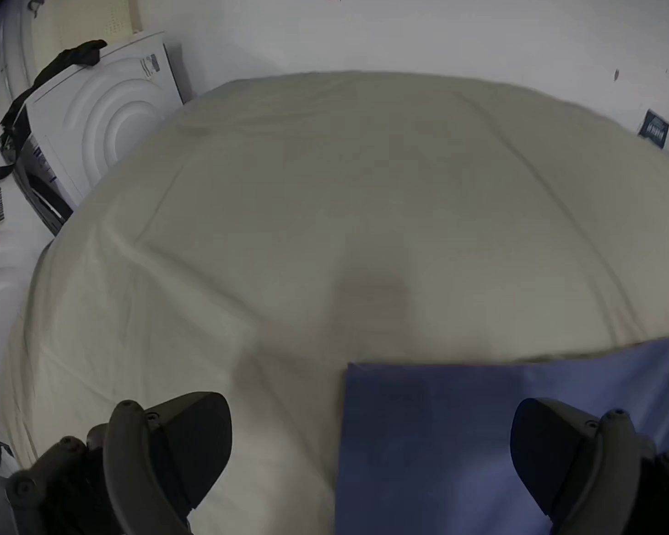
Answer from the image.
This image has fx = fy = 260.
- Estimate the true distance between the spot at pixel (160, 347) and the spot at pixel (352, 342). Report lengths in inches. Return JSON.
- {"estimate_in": 5.4}
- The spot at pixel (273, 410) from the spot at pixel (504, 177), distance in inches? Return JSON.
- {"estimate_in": 11.1}
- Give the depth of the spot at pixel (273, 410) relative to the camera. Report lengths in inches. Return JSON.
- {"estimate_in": 4.9}
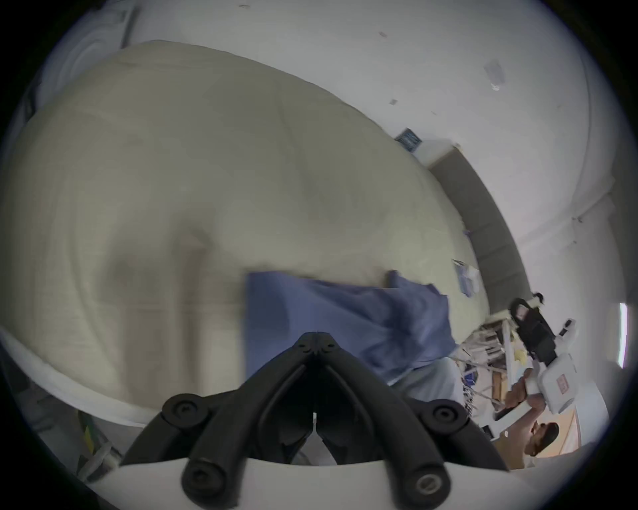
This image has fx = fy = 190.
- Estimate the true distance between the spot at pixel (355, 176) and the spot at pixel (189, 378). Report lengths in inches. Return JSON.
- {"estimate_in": 17.4}
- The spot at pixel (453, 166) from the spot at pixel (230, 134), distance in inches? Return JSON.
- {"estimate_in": 55.6}
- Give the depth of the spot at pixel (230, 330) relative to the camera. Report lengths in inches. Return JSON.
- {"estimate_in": 5.8}
